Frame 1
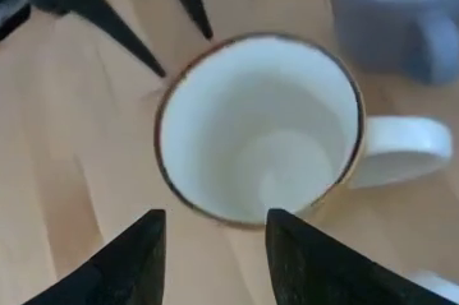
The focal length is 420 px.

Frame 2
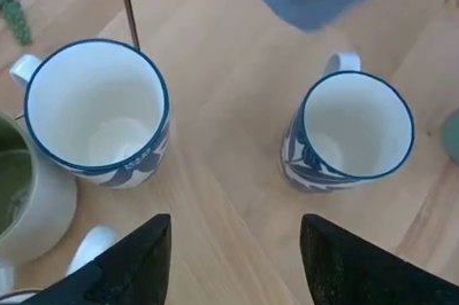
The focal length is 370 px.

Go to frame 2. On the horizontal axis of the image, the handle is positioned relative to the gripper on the right.
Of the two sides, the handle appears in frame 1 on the right.
